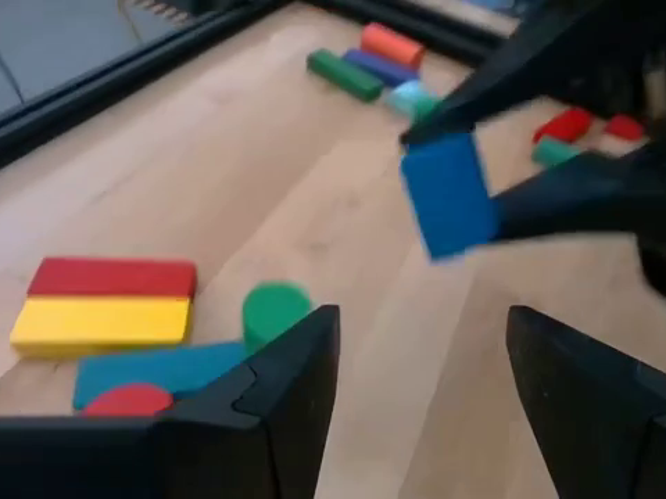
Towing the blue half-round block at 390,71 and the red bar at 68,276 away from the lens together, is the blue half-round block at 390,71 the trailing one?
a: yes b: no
b
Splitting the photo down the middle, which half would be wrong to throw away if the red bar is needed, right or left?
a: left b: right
a
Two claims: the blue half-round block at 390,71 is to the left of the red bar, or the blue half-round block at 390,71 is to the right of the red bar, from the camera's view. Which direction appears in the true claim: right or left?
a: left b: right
b
